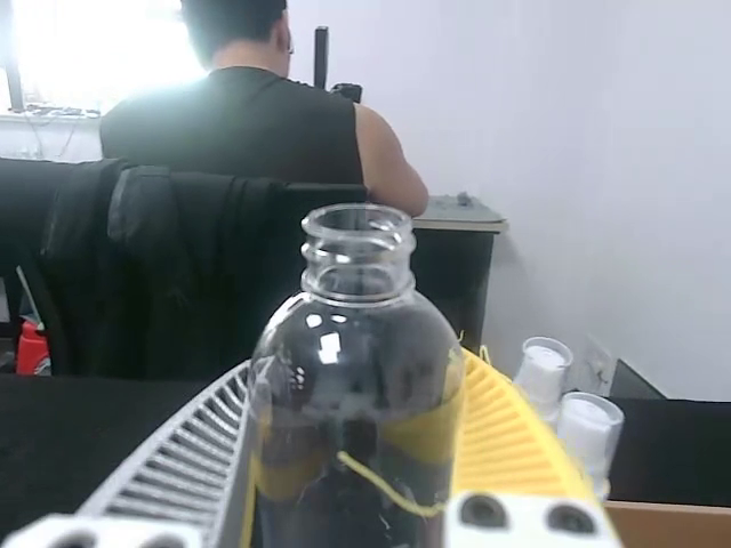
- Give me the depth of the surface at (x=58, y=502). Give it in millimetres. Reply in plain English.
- The depth of the surface at (x=58, y=502) is 302 millimetres.
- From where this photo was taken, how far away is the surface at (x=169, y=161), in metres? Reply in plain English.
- The distance from the camera to the surface at (x=169, y=161) is 0.766 metres.
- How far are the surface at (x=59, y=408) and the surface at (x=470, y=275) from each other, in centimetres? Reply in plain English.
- The Euclidean distance from the surface at (x=59, y=408) to the surface at (x=470, y=275) measures 143.1 centimetres.
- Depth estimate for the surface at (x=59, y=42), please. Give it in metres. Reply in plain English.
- Measured from the camera, the surface at (x=59, y=42) is 1.905 metres away.
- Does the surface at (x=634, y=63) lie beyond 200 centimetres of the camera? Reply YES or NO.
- NO
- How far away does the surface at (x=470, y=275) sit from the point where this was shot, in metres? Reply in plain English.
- Seen from the camera, the surface at (x=470, y=275) lies at a depth of 1.692 metres.
